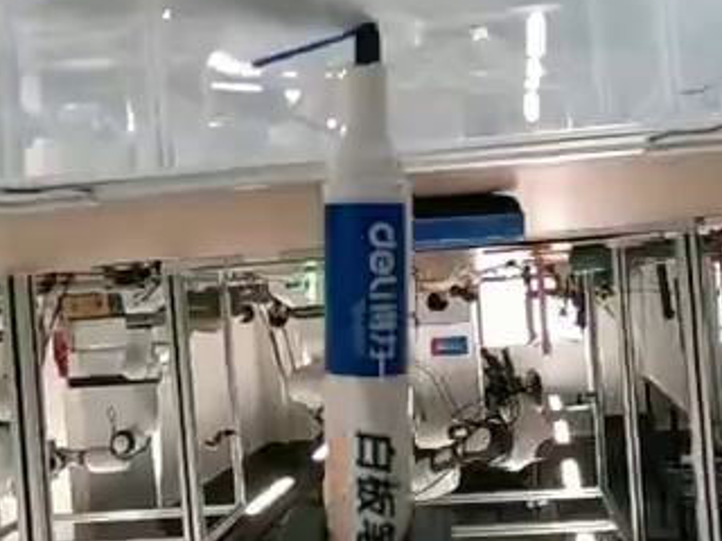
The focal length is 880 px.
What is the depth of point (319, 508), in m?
0.147
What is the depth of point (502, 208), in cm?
66.3
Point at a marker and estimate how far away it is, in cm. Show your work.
Location: (366, 463)
Opposite edges: (326, 410), (409, 410)
Size in pixels = 409 - 326 = 83 px
Physical size: about 1.3 cm
Depth = focal length * physical size / size in pixels = 880 * 1.3 / 83 = 13.8 cm
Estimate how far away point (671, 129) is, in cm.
30.7
